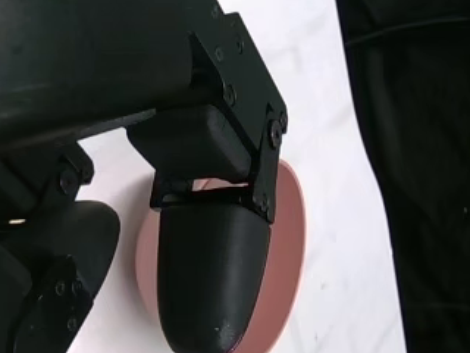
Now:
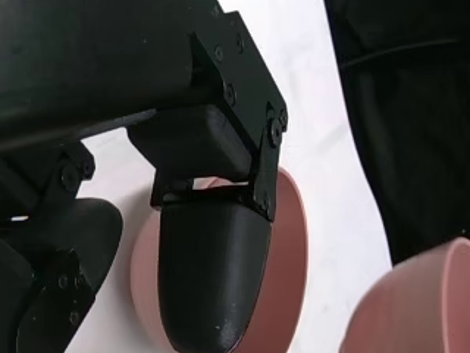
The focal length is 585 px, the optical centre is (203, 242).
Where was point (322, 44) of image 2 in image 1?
[329, 27]
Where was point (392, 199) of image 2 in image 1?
[396, 176]
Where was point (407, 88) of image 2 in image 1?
[415, 66]
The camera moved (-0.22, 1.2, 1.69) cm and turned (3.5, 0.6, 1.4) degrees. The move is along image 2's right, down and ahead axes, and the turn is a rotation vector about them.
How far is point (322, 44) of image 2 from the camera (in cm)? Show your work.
In image 1: (329, 27)
Lens distortion: small
Without the rotation = (329, 27) rotated by (-3.5, -0.6, -1.4) degrees = (315, 64)
Shift in y = 64 - 44 = 20 px
Pixels from centre = 64 - 242 = -178 px
Depth = (focal length * move down - pixels from centre * move ahead) / shift = (585 * 1.2 - (-178) * 1.69) / 20 = (702 - (-300.82)) / 20 = 1002.82 / 20 = 50.1 cm
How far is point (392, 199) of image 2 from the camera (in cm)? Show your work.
In image 1: (396, 176)
Lens distortion: small
Without the rotation = (396, 176) rotated by (-3.5, -0.6, -1.4) degrees = (387, 208)
Shift in y = 208 - 199 = 9 px, too small to triangulate
Depth by eye ≈ 95.0 cm
